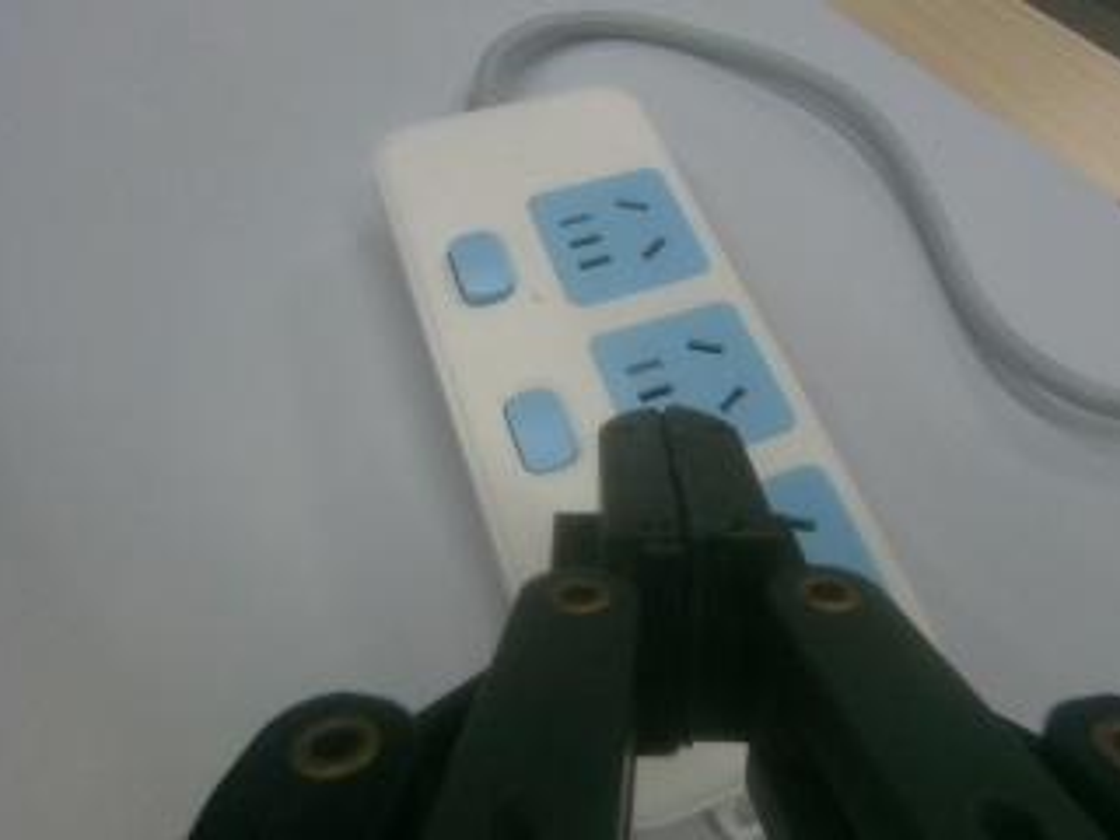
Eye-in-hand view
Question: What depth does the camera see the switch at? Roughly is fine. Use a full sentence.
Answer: The distance between the lens and the switch is 6 in.

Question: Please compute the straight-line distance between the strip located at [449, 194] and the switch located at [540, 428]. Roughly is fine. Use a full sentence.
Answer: The distance from the strip to the switch is 3 in.

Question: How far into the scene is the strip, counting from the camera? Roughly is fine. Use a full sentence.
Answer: From the lens, the strip is about 7 in away.

